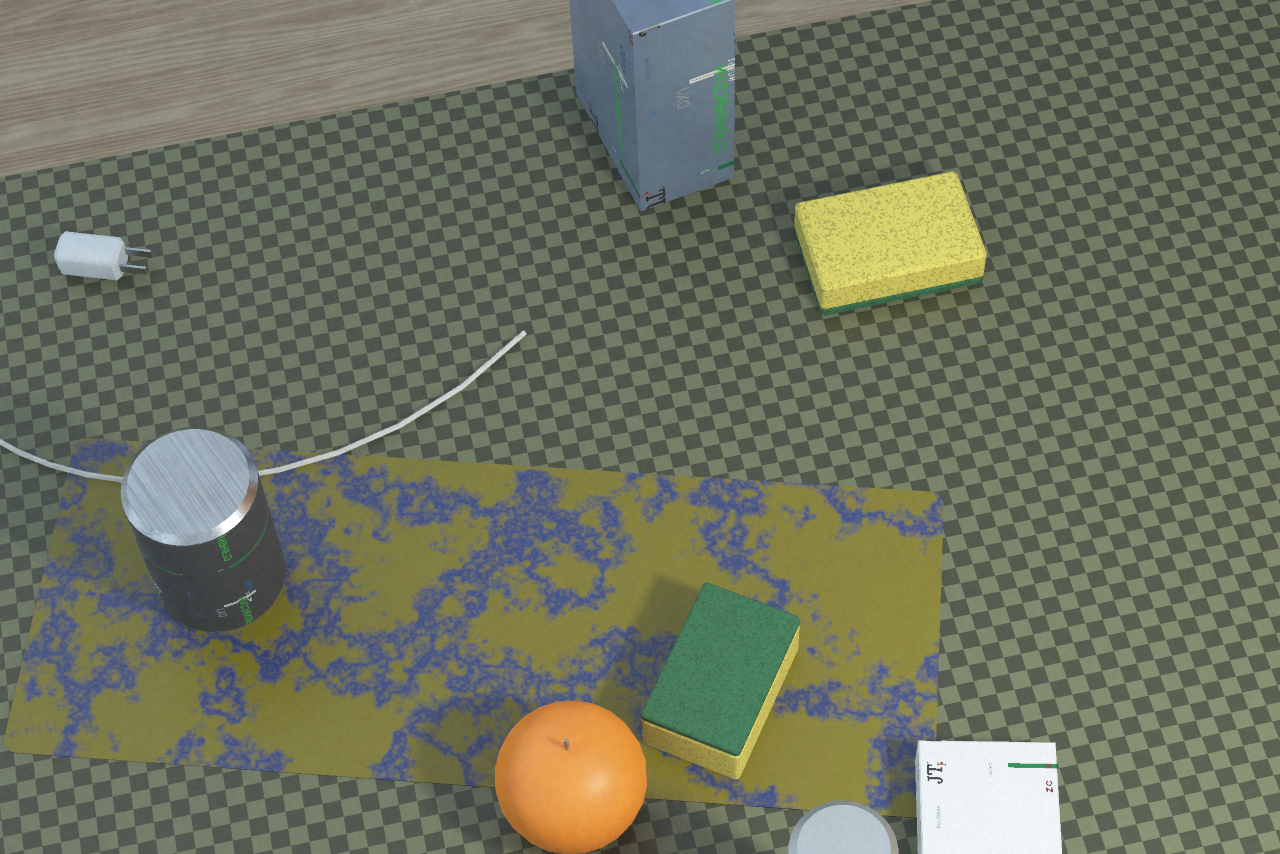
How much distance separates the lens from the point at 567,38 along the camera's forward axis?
276.7 centimetres

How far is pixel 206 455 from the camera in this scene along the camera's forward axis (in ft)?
4.519

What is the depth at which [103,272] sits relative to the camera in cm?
156.5

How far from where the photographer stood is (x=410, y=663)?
1431mm

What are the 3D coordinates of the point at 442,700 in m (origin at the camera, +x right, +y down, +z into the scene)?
(-0.110, 0.152, 1.419)

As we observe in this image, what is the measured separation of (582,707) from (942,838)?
201 mm

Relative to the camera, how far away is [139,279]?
1.575 m

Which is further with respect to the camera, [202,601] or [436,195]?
[436,195]

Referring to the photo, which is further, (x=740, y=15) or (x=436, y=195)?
(x=740, y=15)

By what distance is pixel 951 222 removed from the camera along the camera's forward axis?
1.544 meters

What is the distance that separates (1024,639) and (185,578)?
1.529 feet

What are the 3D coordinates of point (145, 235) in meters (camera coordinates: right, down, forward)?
(-0.309, -0.120, 1.592)

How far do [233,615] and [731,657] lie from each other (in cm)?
28.1

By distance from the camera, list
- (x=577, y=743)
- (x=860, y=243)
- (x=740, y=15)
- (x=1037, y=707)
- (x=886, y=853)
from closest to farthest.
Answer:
(x=886, y=853), (x=577, y=743), (x=1037, y=707), (x=860, y=243), (x=740, y=15)

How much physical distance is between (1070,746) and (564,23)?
1.546 meters

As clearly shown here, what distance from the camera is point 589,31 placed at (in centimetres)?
154.3

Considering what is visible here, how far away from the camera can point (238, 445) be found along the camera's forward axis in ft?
4.532
